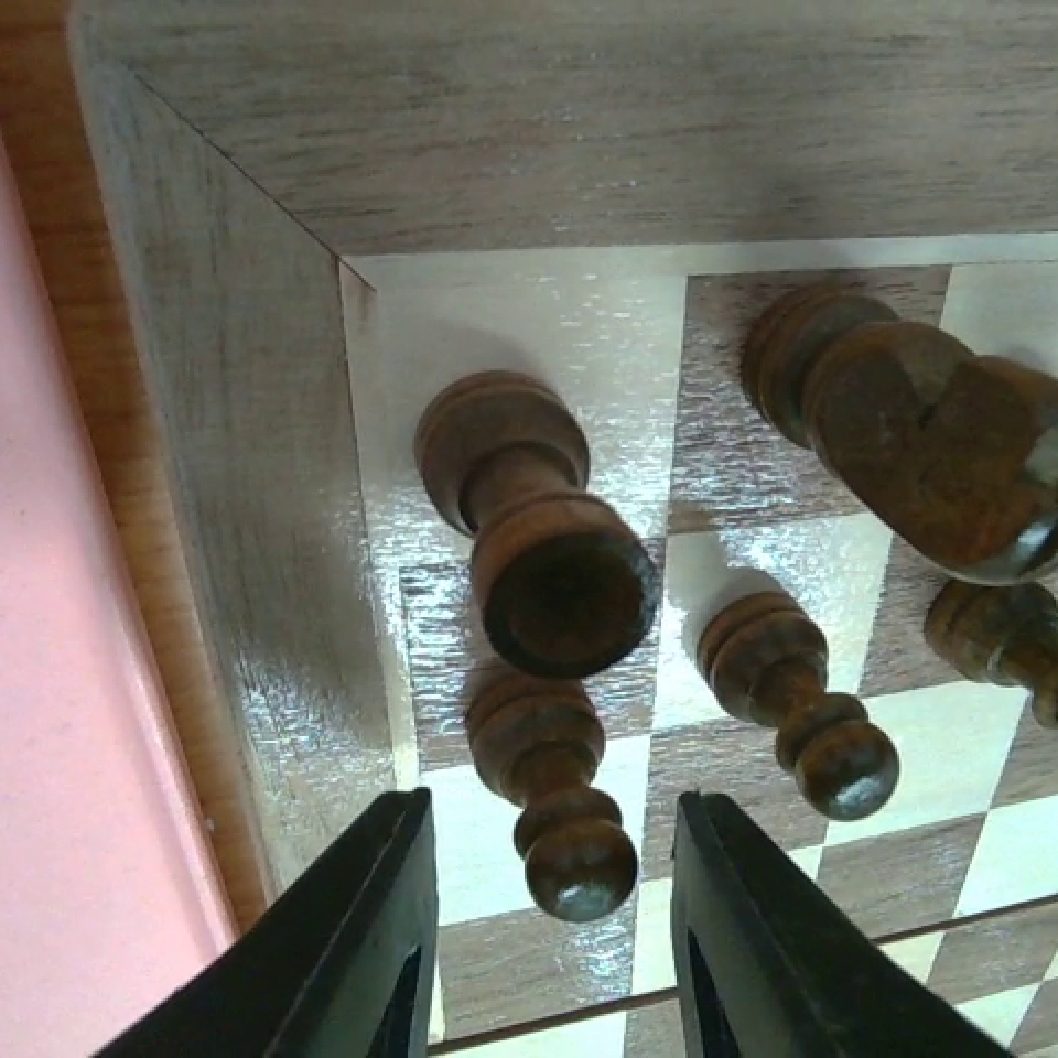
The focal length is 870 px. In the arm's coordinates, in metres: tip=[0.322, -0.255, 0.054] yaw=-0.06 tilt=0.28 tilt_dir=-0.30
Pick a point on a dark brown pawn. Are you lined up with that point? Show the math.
Dark brown pawn: at (997, 633)
Going straight down, the gripper lands at: (558, 844)
Offset right in the image ≈ 0.059 m
Offset up in the image ≈ 0.013 m
Image right, in the arm's axes = (cos(yaw), sin(yaw)) = (cos(-0.06), sin(-0.06)) = (0.998, -0.060)
Image up, in the arm's axes = (-sin(yaw), cos(yaw)) = (0.060, 0.998)
Move = offset right * image right + offset up * image up = 0.059 * (0.998, -0.060) + 0.013 * (0.060, 0.998) = (0.060, 0.009) m
Target = tip + move = (0.322, -0.255) + (0.060, 0.009) = (0.382, -0.246) m
Distance to move = sqrt(0.060^2 + 0.009^2) = 0.061 m
Lined up (within 0.02 m)? 0.061 >= 0.02, so no
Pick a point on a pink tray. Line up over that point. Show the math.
Pink tray: at (38, 893)
Going straight down, the gripper lands at: (558, 844)
Offset right in the image ≈ -0.071 m
Offset up in the image ≈ -0.033 m
Image right, in the arm's axes = (cos(yaw), sin(yaw)) = (cos(-0.06), sin(-0.06)) = (0.998, -0.060)
Image up, in the arm's axes = (-sin(yaw), cos(yaw)) = (0.060, 0.998)
Move = offset right * image right + offset up * image up = -0.071 * (0.998, -0.060) + (-0.033) * (0.060, 0.998) = (-0.073, -0.029) m
Target = tip + move = (0.322, -0.255) + (-0.073, -0.029) = (0.249, -0.284) m
Distance to move = sqrt((-0.073)^2 + (-0.029)^2) = 0.079 m
Lined up to begin with (within 0.02 m)? 0.079 >= 0.02, so no
